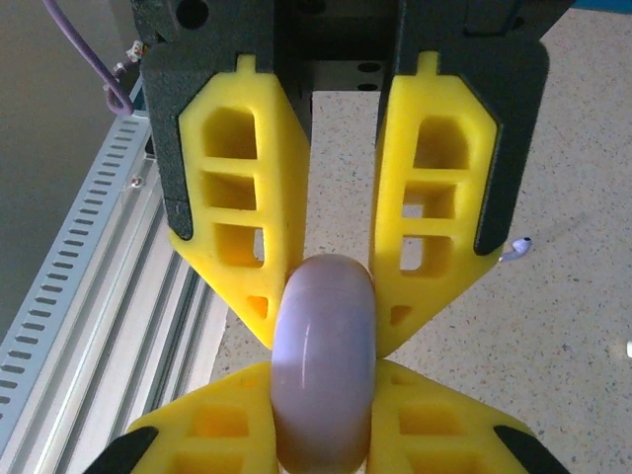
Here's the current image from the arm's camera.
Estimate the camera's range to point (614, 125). 0.419 m from the camera.
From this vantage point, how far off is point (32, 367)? About 0.299 m.
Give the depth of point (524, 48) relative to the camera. 0.064 m.
